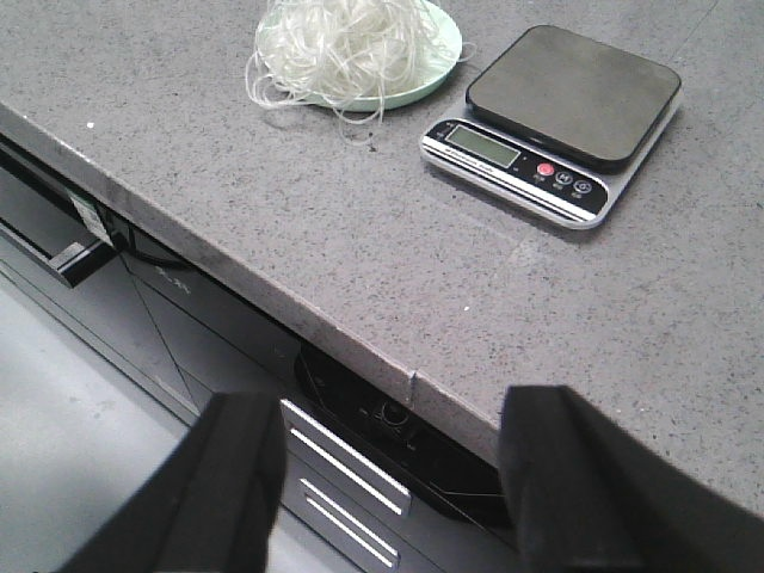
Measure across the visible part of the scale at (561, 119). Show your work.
Real size ~ 14.1 cm
Opposite edges: (478, 78), (640, 163)
Size in the image = sqrt((640 - 478)**2 + (163 - 78)**2) = 183 px
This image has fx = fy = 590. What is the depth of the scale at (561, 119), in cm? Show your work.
Distance = focal length * real size / size in the image = 590 * 14.1 / 183 = 45.5 cm
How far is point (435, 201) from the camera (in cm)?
43.9
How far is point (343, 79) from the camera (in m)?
0.47
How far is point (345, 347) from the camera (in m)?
0.38
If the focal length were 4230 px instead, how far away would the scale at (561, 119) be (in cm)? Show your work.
Distance = focal length * real size / size in the image = 4230 * 14.1 / 183 = 325.9 cm
